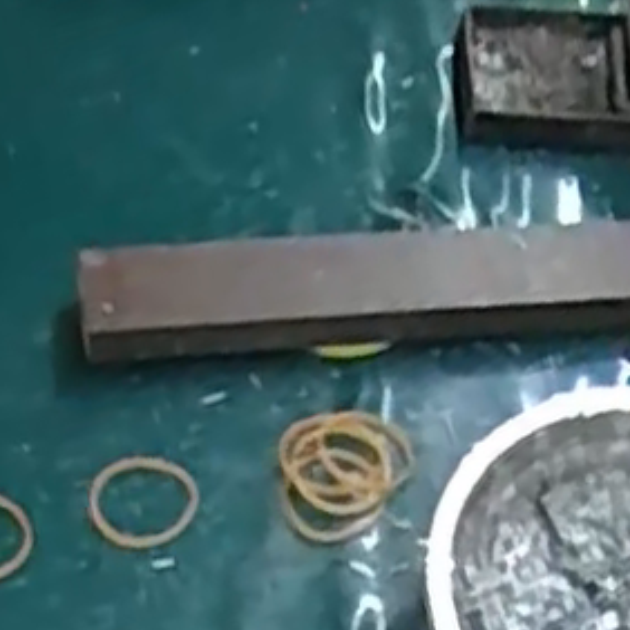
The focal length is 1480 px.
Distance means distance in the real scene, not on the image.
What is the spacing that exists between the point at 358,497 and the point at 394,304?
0.061 metres

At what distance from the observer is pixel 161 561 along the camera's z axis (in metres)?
0.409

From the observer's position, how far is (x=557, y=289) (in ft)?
1.499

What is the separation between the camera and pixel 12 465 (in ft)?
1.393

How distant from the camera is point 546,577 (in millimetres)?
402

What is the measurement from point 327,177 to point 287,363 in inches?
3.58

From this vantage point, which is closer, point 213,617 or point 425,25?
point 213,617

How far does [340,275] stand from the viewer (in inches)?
17.76

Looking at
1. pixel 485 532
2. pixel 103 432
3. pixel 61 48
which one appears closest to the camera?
pixel 485 532

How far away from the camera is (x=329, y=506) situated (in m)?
0.423

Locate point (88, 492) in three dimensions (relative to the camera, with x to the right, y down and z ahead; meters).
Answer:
(-0.065, 0.050, 0.421)

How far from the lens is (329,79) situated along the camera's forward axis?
0.549m

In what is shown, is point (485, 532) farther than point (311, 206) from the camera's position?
No

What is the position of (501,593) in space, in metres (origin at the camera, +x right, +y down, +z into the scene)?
(0.048, 0.072, 0.391)

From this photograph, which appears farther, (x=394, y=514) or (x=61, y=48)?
(x=61, y=48)

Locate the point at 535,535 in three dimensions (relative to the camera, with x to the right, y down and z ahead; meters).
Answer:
(0.059, 0.059, 0.405)

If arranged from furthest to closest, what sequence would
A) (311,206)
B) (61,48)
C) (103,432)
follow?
(61,48) → (311,206) → (103,432)

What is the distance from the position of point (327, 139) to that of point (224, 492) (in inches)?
6.06

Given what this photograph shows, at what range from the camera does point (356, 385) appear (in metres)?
0.450

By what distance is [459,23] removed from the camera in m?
0.580

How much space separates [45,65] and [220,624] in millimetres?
246

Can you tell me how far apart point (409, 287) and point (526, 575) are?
9.8 cm
